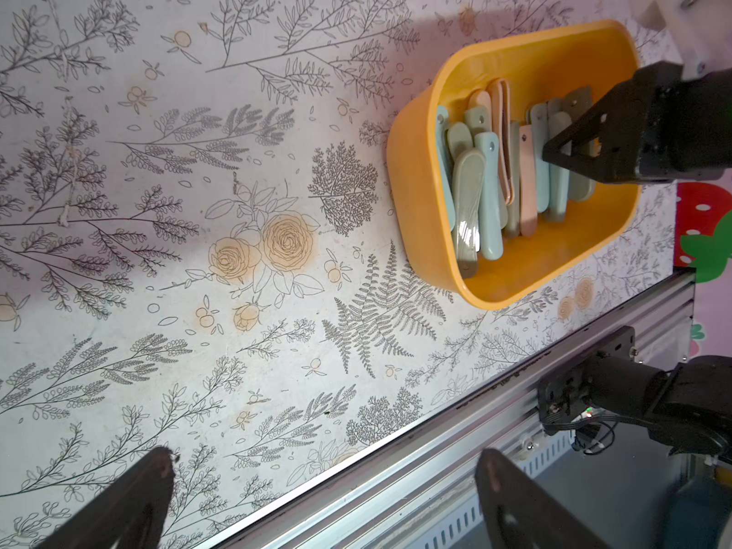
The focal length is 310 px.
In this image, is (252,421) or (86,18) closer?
(86,18)

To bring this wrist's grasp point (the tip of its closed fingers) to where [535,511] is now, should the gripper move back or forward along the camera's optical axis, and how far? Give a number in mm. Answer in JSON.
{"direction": "back", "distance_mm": 20}

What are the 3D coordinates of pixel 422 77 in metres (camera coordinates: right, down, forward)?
(0.045, -0.151, 0.265)

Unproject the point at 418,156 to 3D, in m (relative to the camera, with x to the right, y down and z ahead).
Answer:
(0.032, -0.070, 0.204)

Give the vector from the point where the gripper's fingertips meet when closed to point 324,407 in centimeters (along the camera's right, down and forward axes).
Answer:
(-2.4, 4.9, 15.2)

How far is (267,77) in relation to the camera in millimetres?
202

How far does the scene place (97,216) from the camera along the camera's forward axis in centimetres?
16.0

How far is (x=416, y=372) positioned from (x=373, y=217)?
0.461ft

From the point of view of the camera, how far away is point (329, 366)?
0.244 meters

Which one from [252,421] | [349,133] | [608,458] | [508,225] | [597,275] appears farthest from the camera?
[608,458]

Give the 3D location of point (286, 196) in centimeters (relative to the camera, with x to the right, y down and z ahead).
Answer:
(-5.8, -5.1, 21.5)

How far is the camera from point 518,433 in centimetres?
37.6

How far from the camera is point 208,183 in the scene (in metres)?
0.188

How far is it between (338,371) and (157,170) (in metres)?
0.184

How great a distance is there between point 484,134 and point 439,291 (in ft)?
0.417

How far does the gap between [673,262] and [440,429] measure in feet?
1.806

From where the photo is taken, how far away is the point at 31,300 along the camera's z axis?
0.147 metres

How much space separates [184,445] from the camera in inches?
7.55

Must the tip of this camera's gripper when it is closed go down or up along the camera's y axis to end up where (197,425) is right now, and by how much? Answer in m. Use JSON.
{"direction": "down", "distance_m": 0.044}

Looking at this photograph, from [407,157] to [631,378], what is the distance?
1.223ft

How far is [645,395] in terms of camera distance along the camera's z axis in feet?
1.208

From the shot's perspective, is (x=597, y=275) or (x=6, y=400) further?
(x=597, y=275)

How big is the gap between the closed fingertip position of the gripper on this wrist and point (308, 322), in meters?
0.144

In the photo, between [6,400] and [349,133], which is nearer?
[6,400]

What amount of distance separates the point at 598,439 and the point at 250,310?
50.4 centimetres

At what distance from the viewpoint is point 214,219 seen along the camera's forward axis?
0.192 metres

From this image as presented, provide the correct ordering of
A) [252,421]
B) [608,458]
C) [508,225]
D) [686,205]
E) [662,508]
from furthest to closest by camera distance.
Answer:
[662,508] → [686,205] → [608,458] → [508,225] → [252,421]
